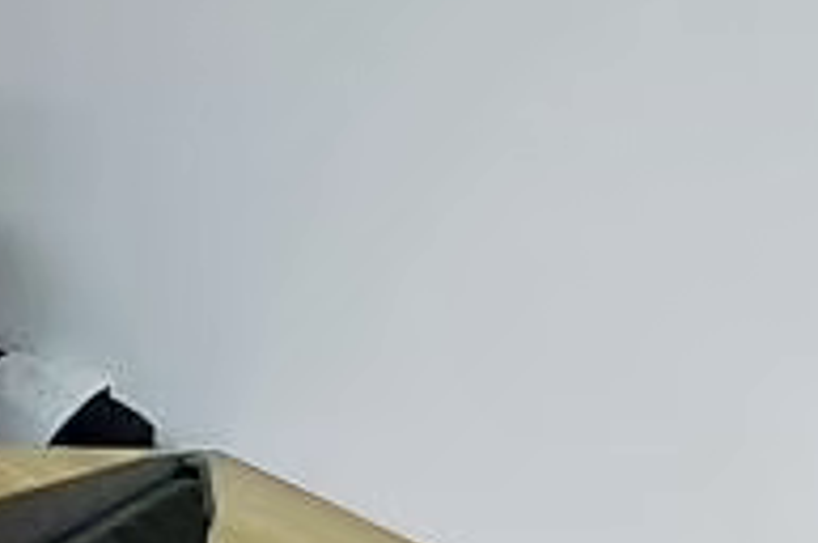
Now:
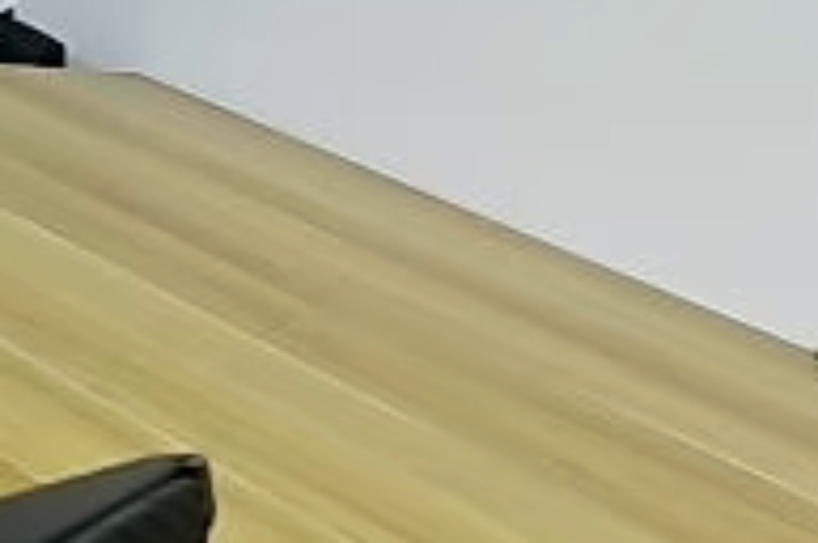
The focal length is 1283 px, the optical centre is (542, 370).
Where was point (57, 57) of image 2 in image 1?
[146, 437]
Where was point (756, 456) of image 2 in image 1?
out of view
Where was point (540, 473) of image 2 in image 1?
out of view
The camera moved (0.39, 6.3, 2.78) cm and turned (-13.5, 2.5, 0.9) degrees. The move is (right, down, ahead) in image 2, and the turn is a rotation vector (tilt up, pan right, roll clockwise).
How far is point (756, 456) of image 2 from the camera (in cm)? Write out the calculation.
Same point in image 1: out of view, so can't triangulate
Depth ~ 63.2 cm
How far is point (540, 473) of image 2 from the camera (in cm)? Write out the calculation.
Same point in image 1: out of view, so can't triangulate
Depth ~ 56.5 cm
